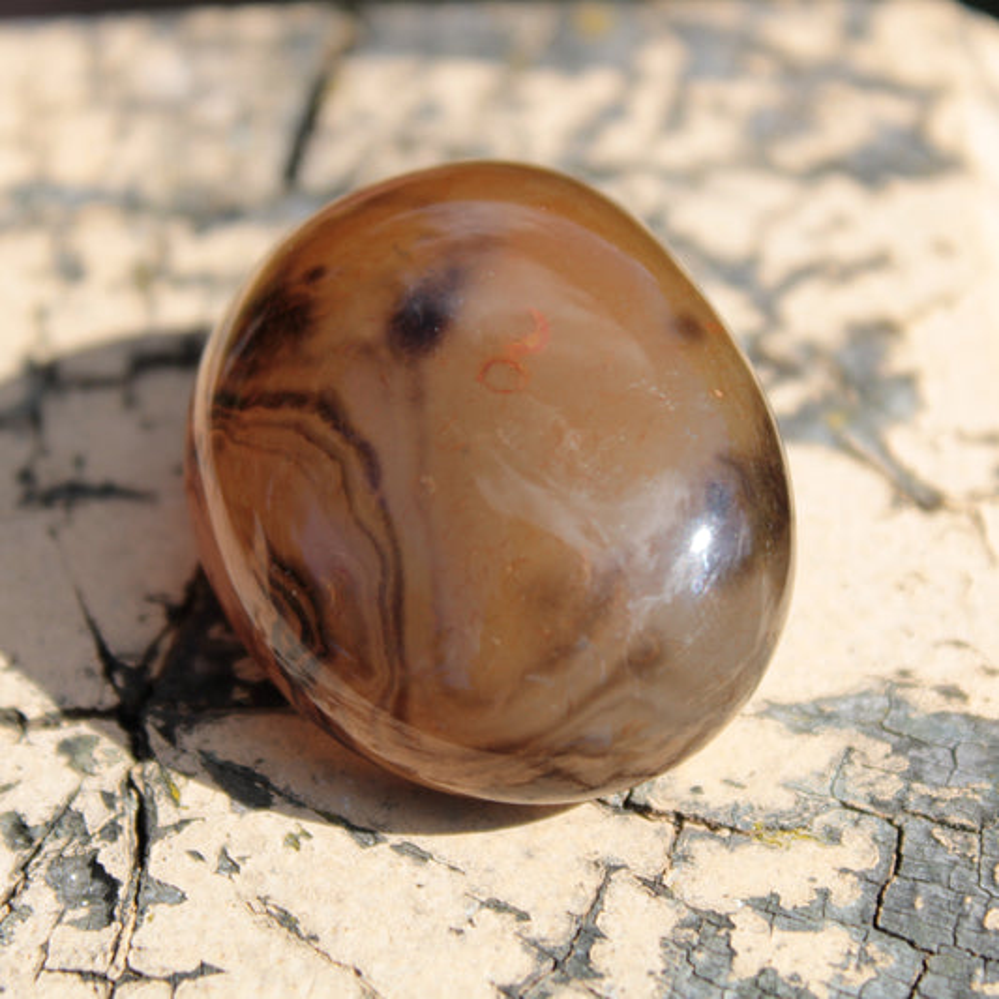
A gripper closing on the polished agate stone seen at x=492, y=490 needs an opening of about 3.7 cm.
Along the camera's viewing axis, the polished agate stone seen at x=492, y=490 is 12.8 cm out.
